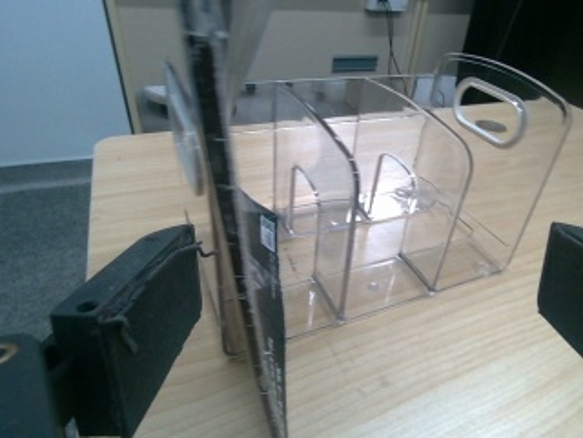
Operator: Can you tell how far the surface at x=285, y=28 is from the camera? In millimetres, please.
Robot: Its depth is about 1481 millimetres.
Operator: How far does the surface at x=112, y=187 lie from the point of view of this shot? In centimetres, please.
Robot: About 40.6 centimetres.
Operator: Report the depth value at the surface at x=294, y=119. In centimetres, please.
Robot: Close to 28.4 centimetres.
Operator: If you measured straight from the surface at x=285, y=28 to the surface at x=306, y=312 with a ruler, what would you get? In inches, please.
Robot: 56.3 inches
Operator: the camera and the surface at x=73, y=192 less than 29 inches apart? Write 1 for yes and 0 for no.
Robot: 0
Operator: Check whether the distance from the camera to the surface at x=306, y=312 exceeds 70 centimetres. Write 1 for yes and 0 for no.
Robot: 0
